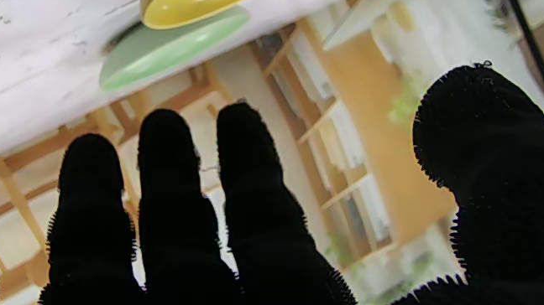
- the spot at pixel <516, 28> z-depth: 97.3 cm.
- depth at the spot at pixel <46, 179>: 52.9 cm.
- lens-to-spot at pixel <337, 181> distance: 74.4 cm.
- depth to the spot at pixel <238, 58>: 63.3 cm.
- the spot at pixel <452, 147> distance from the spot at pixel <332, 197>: 66.5 cm.
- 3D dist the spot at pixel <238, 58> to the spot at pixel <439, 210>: 46.0 cm.
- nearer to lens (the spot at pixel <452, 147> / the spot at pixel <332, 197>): The spot at pixel <452, 147>.
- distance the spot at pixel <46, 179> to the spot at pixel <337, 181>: 42.7 cm.
